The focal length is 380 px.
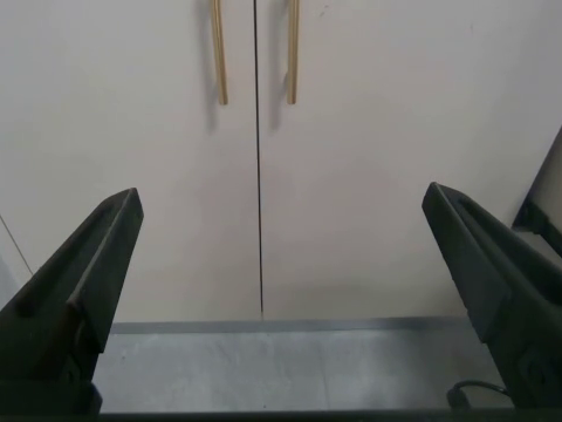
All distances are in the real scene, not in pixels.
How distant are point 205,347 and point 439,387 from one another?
0.505 m

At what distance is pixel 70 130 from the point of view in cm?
47.6

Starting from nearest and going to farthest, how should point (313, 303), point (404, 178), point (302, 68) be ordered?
point (302, 68)
point (404, 178)
point (313, 303)

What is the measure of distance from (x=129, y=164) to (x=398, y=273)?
494 mm

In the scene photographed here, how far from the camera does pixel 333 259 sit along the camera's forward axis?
0.663 meters

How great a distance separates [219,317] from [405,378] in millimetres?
411

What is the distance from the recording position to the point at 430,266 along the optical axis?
688 millimetres

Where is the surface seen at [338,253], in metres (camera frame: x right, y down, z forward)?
(0.098, 0.073, 0.656)

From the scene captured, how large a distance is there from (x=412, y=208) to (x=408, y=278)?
17.0 centimetres

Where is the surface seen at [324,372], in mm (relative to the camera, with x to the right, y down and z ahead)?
(93, 345, 812)

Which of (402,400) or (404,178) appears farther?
(402,400)

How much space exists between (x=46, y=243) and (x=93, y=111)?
26.9 cm

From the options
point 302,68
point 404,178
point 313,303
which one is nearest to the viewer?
point 302,68

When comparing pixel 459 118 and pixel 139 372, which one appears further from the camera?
pixel 139 372

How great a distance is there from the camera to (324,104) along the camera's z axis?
47.9 centimetres

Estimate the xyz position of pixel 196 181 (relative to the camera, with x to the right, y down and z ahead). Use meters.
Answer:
(-0.123, -0.043, 0.540)

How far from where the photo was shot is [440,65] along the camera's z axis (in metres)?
0.459

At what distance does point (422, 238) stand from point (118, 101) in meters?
0.504

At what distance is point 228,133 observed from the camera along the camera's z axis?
19.51 inches

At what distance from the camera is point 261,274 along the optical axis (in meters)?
0.680

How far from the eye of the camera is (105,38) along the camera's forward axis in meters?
0.410

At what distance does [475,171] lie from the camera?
1.841 ft

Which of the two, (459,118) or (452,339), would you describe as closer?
(459,118)
